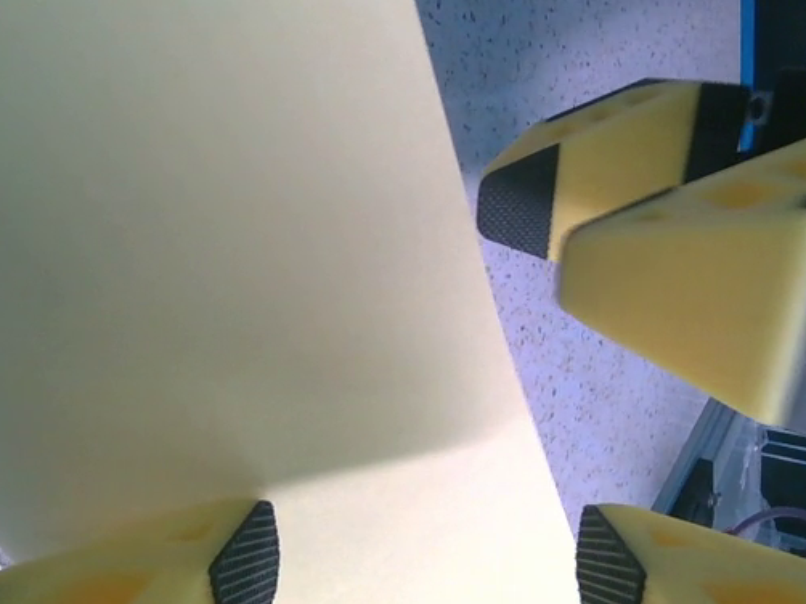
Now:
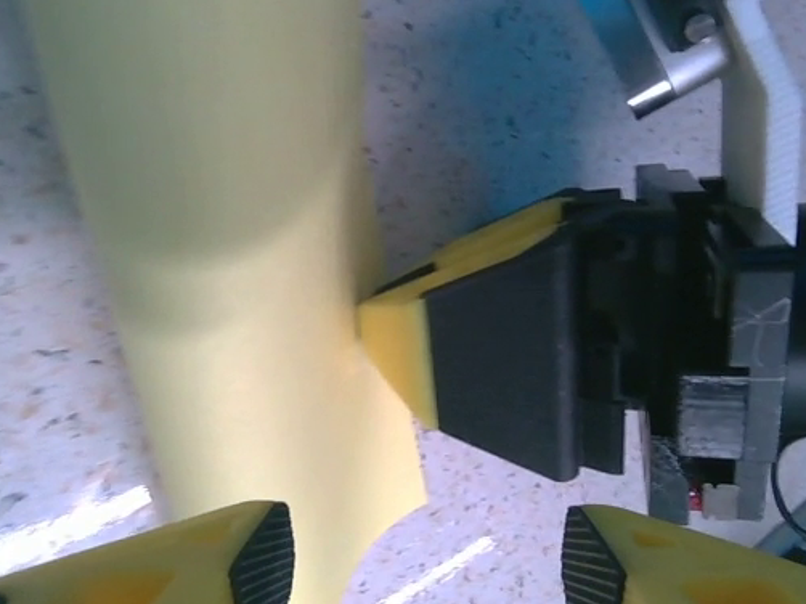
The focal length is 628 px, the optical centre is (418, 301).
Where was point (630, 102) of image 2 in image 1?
moved
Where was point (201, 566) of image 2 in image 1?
on the gripper
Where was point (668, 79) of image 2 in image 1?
moved
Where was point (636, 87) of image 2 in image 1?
moved
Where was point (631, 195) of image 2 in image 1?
hidden
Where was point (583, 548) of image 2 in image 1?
on the gripper
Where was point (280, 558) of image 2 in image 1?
on the gripper
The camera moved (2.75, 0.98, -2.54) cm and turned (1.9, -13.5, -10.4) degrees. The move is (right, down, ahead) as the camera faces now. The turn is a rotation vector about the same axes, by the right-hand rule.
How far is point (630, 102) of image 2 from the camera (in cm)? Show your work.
Match in image 1: it moved, so can't triangulate
Estimated depth ≈ 13.7 cm
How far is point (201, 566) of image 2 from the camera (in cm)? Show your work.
Match in image 1: it moves with the camera, so can't triangulate
Estimated depth ≈ 6.8 cm
